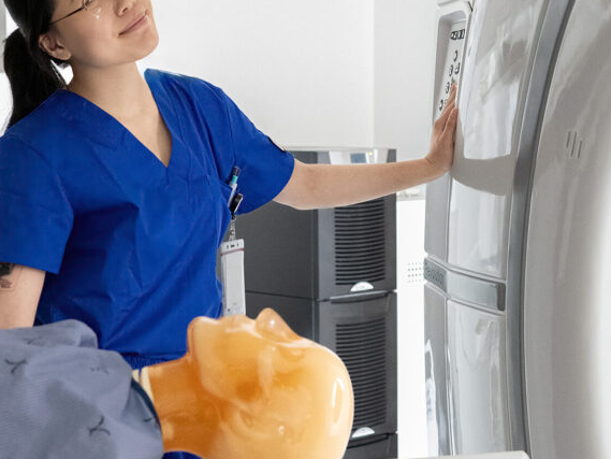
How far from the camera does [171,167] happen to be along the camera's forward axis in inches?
60.0

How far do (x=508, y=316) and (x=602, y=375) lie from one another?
166 mm

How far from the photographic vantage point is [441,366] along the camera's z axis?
1.88 meters

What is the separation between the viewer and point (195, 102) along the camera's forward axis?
1644 millimetres

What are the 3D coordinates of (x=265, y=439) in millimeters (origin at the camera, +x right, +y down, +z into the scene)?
(-34, 179, 942)

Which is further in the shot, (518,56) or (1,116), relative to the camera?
(1,116)

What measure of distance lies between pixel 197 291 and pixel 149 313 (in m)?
0.08

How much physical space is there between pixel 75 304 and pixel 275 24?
3.06 metres

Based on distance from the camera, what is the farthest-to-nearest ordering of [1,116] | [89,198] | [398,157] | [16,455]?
1. [398,157]
2. [1,116]
3. [89,198]
4. [16,455]

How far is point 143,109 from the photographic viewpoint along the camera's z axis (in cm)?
156

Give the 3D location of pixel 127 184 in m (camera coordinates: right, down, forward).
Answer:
(-0.24, -0.06, 1.47)

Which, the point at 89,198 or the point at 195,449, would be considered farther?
the point at 89,198

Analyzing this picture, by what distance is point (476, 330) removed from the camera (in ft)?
5.57

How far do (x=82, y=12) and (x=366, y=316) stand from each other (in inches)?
73.3

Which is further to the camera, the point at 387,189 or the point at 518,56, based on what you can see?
the point at 387,189

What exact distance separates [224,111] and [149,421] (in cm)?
80

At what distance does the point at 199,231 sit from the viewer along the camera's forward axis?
5.06ft

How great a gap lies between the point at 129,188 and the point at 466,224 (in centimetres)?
55

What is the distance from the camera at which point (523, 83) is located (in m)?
1.53

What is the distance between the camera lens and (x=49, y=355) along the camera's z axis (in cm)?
93

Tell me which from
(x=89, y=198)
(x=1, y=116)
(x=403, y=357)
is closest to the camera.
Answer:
(x=89, y=198)

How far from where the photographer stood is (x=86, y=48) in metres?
1.52

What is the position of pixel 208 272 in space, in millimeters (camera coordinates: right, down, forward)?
(-137, 61, 1561)
